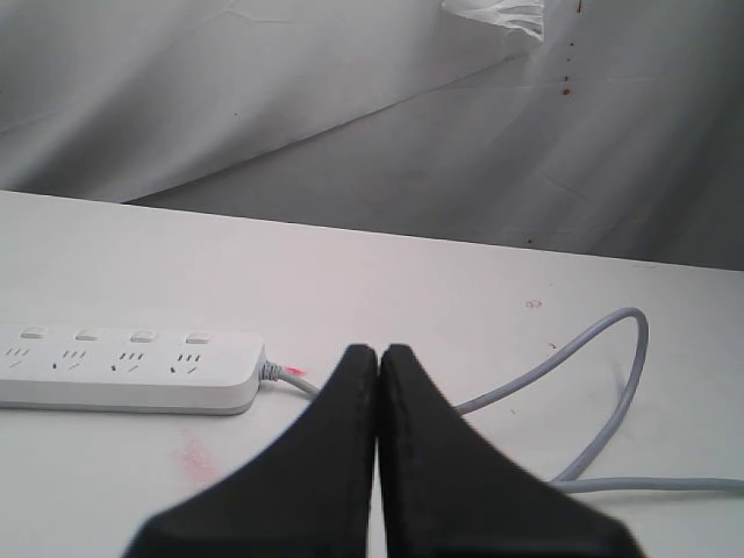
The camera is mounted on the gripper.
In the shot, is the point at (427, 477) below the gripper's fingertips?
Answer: Yes.
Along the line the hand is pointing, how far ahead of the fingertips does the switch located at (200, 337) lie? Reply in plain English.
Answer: Ignoring sideways offset, the switch located at (200, 337) is ahead of the fingertips along the approach axis by 0.291 metres.
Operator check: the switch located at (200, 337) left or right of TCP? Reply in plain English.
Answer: The side of the gripper that the switch located at (200, 337) is on is the left.
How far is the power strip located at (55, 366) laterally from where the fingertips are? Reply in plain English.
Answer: The sideways correction needed to align the end effector with the power strip is 0.221 metres left.
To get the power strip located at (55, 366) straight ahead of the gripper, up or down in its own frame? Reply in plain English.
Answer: In the tool frame, pointing straight at the power strip located at (55, 366) requires the gripper to move down.
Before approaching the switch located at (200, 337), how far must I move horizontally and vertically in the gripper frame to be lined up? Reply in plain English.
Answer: To line the gripper up with the switch located at (200, 337) in its own frame, it should move 0.129 metres left and 0.140 metres down.
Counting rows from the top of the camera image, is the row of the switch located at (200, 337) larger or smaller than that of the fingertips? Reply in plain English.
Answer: The row number is smaller for the switch located at (200, 337).
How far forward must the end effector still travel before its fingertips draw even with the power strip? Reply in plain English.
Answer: Only counting the approach direction, the power strip is forward of the fingertip plane by 0.256 metres.
